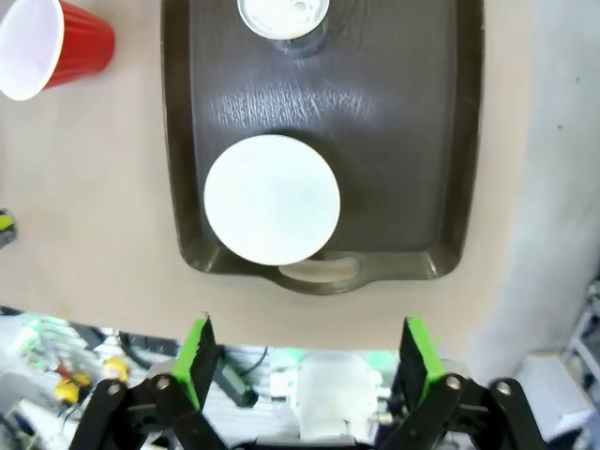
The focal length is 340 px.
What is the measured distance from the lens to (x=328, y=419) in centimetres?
47.5

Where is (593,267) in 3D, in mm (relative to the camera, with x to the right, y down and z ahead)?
(1522, 184, 1318)

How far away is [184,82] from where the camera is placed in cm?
28.5

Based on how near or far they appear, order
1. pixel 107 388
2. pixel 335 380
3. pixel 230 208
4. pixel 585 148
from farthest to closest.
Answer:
pixel 585 148 → pixel 335 380 → pixel 230 208 → pixel 107 388

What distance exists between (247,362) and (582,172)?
1532mm

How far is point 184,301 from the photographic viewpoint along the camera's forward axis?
1.301ft

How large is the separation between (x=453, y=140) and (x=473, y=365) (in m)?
1.71

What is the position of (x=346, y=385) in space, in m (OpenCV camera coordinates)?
(0.071, 0.260, 0.536)

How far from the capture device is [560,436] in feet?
3.83

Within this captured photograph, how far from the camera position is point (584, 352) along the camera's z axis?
1.43 meters

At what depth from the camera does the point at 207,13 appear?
263 mm

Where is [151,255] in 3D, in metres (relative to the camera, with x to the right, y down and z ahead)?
(-0.180, 0.027, 0.372)

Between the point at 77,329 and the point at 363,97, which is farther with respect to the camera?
the point at 77,329

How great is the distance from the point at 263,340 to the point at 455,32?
0.41 meters

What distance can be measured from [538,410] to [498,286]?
65.92 inches

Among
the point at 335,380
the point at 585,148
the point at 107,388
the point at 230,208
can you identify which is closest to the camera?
the point at 107,388

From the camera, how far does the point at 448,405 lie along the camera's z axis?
0.09m

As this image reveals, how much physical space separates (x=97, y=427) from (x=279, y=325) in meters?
0.34

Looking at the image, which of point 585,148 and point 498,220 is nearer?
point 498,220

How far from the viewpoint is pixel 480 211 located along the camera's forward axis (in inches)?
12.94

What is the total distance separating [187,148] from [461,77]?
27.0 cm

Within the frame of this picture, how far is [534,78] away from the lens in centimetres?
100.9

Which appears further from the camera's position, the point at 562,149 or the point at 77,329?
the point at 562,149
